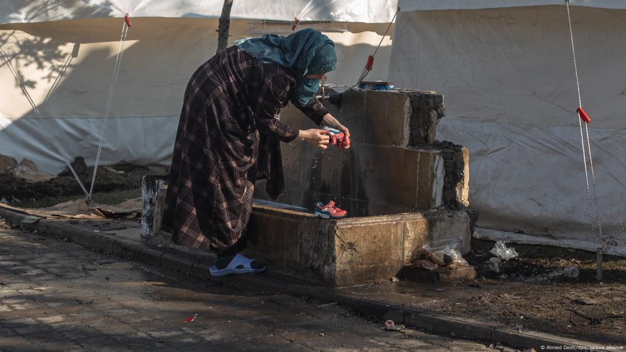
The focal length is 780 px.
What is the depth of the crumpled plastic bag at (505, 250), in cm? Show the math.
Edge pixels: (495, 242), (517, 257)
Physical size across the view: about 21.2 cm
Apparent size = sqrt((517 - 495)^2 + (257 - 242)^2) = 27 px
Depth = focal length * physical size / apparent size = 780 * 21.2 / 27 = 612.4 cm
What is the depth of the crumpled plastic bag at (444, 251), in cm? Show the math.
Edge pixels: (422, 246), (467, 263)
Physical size across the view: about 36.7 cm
Apparent size = sqrt((467 - 422)^2 + (263 - 246)^2) = 48 px
Depth = focal length * physical size / apparent size = 780 * 36.7 / 48 = 596.4 cm
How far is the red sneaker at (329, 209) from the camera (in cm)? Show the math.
Edge pixels: (314, 212), (347, 212)
Physical size across the view: about 23.0 cm
Apparent size = 347 - 314 = 33 px
Depth = focal length * physical size / apparent size = 780 * 23.0 / 33 = 543.6 cm
